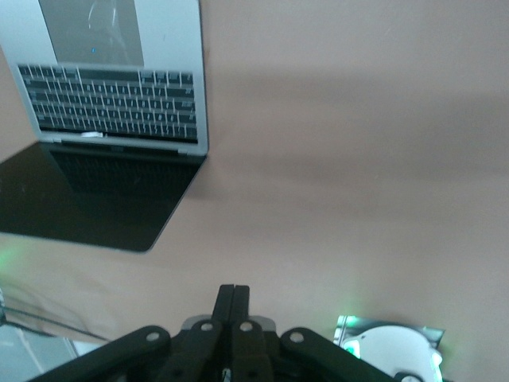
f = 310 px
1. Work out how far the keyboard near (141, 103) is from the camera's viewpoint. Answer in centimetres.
It's about 44.9 centimetres away.
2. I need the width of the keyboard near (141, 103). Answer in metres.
0.102 metres
